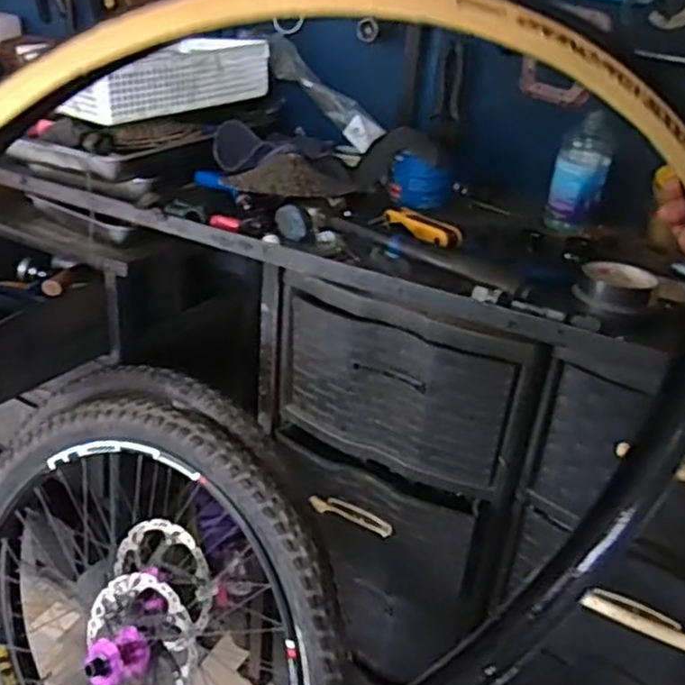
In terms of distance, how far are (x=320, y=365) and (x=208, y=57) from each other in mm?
502

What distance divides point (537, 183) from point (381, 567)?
2.042 feet

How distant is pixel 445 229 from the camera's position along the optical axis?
0.969 meters

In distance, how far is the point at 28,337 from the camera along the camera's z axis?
99.4 cm

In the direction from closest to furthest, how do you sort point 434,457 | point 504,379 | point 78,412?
point 504,379
point 434,457
point 78,412

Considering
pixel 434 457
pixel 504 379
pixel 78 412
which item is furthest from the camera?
pixel 78 412

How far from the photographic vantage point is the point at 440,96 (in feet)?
3.723

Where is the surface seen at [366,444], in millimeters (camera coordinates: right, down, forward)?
(31, 137, 969)

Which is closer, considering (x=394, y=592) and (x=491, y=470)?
(x=491, y=470)

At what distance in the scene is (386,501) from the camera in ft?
3.075

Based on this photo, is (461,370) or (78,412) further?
(78,412)

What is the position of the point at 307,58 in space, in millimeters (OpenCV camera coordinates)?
(-59, -480, 1177)

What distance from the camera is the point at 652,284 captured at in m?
0.809

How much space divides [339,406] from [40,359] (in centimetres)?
44.2

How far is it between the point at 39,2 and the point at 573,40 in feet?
4.340

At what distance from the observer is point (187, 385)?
1.029m

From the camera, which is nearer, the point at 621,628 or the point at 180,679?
the point at 621,628

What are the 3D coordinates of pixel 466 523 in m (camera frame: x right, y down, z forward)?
(0.153, 0.223, 0.905)

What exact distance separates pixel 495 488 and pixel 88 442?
56.8 cm

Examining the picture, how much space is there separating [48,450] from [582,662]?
30.88 inches

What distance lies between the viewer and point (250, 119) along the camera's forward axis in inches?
46.82

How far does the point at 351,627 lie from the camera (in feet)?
3.667

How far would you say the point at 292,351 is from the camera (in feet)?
3.210
